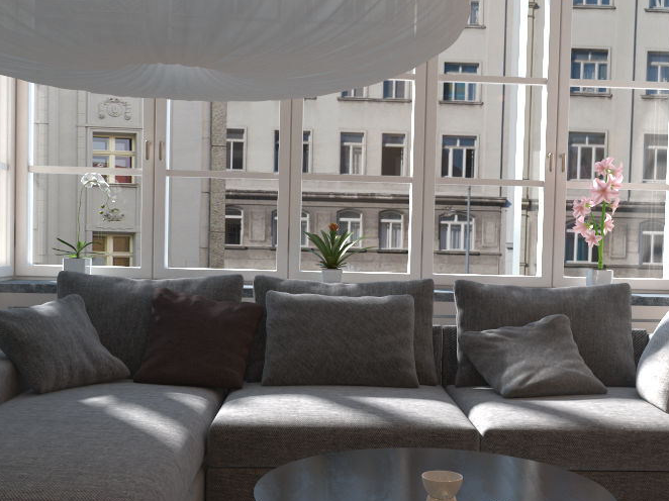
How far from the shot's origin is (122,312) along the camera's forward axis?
3.90 m

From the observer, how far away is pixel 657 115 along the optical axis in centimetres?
5136

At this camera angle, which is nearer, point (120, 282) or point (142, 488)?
point (142, 488)

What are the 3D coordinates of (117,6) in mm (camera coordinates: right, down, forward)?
(-408, -459, 1714)

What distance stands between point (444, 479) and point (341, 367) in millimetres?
1737

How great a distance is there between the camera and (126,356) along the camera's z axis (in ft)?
12.6

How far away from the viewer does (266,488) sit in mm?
2089

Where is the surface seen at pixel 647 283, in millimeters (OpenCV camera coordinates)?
(1647, 173, 4644)

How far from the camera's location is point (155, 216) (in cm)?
459

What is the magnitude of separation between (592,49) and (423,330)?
5245cm

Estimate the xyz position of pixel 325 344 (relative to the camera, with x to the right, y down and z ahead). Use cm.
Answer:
(-4, 40, 376)

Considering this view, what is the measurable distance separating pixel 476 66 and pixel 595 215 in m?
12.6

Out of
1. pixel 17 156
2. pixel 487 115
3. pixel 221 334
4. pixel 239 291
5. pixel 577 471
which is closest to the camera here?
pixel 577 471

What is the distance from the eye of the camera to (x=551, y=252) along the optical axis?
4.63 m

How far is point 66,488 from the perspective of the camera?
2227mm

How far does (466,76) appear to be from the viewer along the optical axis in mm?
4622

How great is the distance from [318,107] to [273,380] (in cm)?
5728

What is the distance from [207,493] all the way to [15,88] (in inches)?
98.6

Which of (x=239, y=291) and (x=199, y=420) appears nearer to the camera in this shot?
(x=199, y=420)

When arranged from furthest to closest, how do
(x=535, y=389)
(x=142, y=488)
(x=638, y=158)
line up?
(x=638, y=158), (x=535, y=389), (x=142, y=488)

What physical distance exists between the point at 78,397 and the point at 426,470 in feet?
5.28

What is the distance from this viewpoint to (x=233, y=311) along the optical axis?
3852 millimetres

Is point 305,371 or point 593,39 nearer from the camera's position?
point 305,371
